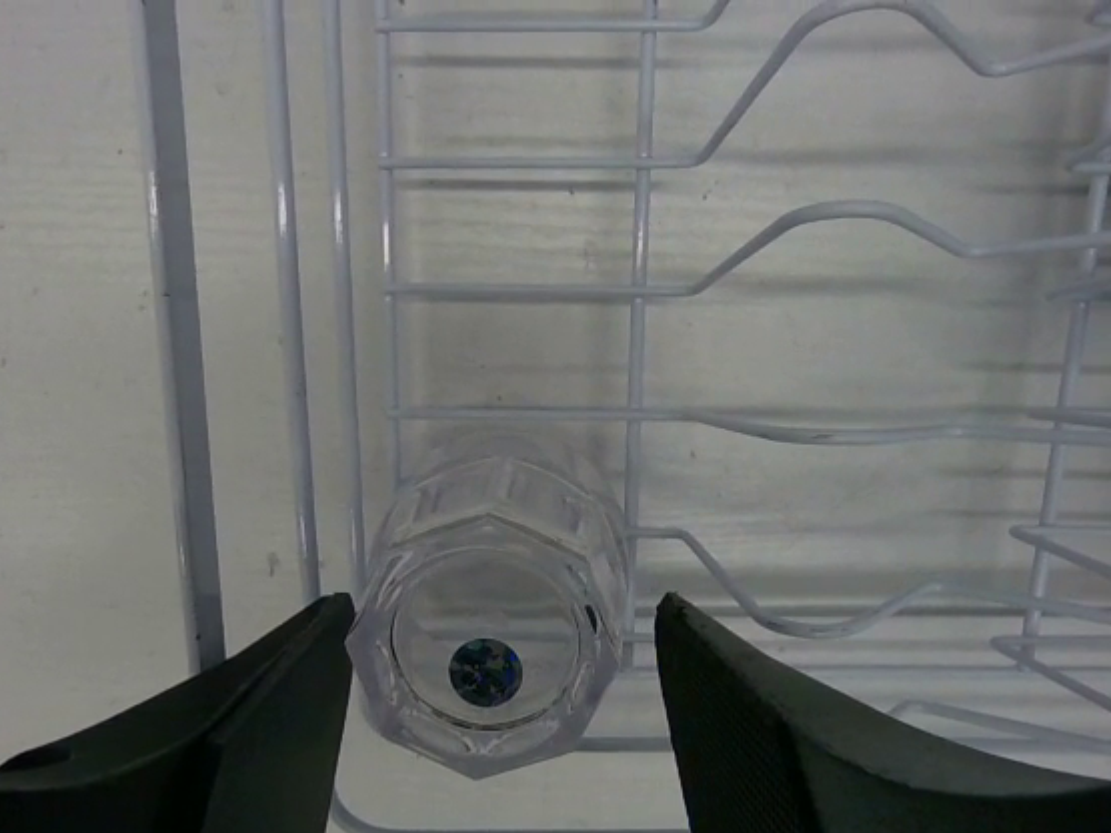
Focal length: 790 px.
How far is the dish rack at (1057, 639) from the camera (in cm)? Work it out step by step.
Physical size: about 22.4 cm
Edge pixels: (287, 388), (1083, 388)
Apparent size = 1083 - 287 = 796 px
Distance from the camera = focal length * physical size / apparent size = 790 * 22.4 / 796 = 22.2 cm
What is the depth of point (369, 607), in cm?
13.8
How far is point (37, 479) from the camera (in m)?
0.229
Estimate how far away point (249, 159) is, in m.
0.206
